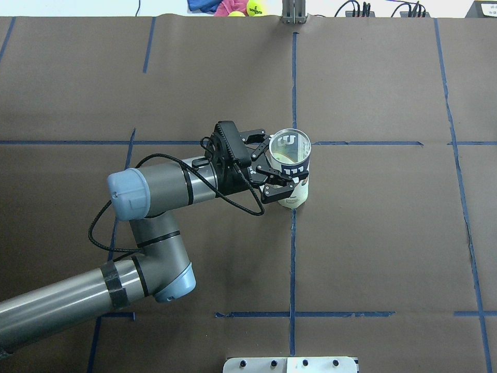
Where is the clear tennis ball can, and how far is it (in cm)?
(290, 149), 73.6 cm
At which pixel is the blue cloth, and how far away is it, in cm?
(209, 5), 116.8 cm
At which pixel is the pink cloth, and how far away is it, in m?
(225, 7), 1.159 m
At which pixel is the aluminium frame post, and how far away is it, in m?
(293, 11), 0.990 m
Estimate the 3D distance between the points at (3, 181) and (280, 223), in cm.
66.4
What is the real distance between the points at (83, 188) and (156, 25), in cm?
50.0
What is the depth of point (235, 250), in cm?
80.3
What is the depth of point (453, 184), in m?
0.859
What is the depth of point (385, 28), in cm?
102.8
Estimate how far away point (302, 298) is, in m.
0.766
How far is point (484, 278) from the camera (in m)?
0.787
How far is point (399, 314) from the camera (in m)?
0.760
